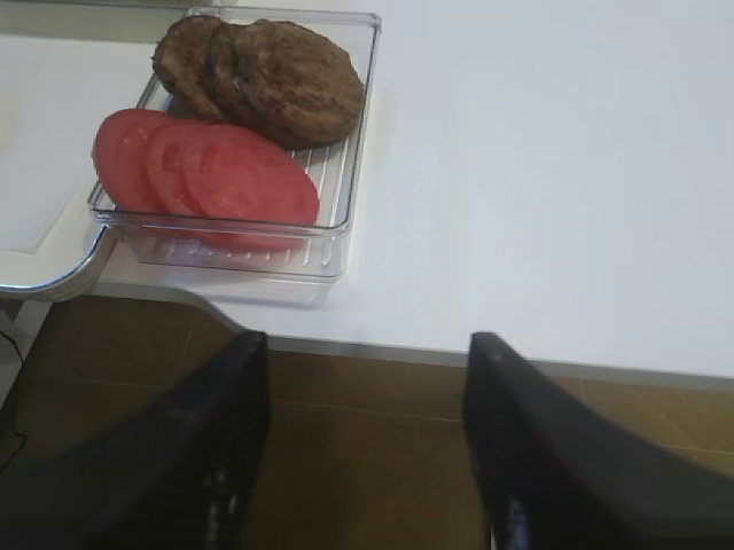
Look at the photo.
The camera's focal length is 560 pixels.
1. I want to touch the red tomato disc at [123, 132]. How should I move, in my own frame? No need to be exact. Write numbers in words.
one hundred thirty millimetres left / twenty-six millimetres up / two hundred five millimetres forward
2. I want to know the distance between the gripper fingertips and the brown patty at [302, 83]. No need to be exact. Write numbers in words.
two hundred seventy-eight millimetres
